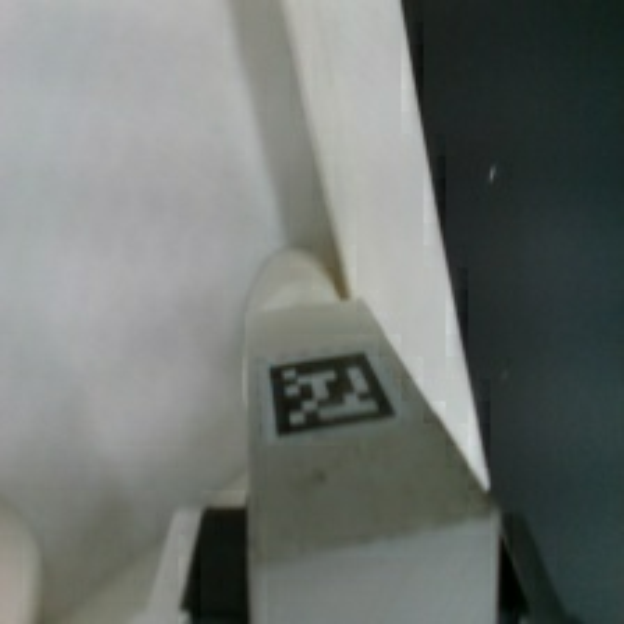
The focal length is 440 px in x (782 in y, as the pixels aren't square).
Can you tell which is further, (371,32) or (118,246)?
(118,246)

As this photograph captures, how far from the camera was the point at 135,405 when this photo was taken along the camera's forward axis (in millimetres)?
148

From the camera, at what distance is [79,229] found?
137 mm

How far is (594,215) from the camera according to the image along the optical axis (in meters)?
0.160

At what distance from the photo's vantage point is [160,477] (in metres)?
0.154

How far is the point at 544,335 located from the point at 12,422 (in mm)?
187

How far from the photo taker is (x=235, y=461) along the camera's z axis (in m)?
0.156

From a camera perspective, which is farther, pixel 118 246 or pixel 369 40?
pixel 118 246

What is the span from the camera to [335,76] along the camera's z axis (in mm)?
113

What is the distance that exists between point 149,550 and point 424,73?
133 mm

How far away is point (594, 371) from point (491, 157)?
0.066 metres

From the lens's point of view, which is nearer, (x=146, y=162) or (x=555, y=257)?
(x=146, y=162)

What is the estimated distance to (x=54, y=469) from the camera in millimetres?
149

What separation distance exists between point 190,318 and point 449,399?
8.4 cm

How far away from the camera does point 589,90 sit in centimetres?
15.2

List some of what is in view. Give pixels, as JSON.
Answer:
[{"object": "leg", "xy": [341, 419]}]

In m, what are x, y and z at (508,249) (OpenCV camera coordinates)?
(0.069, -0.012, 0.158)

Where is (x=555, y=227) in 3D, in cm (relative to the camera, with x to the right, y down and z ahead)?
(8.6, -1.6, 15.9)
